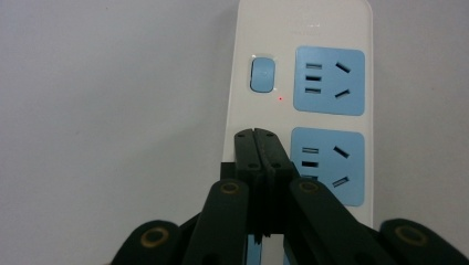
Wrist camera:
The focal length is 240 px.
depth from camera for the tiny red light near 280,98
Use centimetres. Approx. 12.0 centimetres.
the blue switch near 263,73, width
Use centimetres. Approx. 1.1 centimetres.
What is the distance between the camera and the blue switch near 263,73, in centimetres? Approx. 12.3 centimetres.
